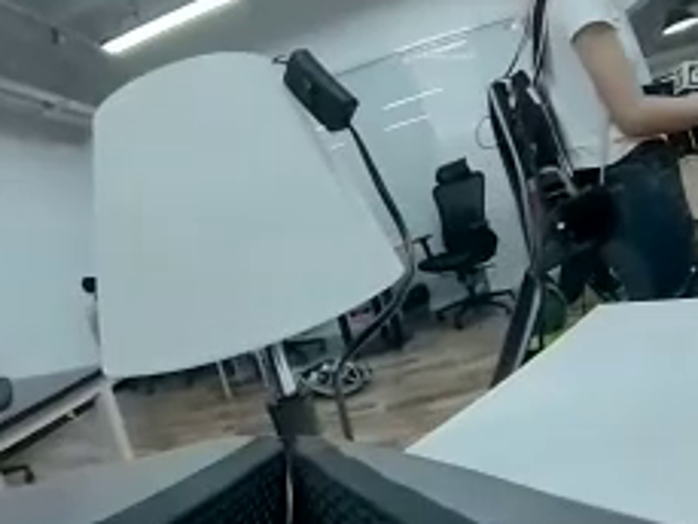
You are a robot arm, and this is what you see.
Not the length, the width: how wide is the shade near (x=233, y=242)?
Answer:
6.0 inches
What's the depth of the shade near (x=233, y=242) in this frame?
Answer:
9.4 inches
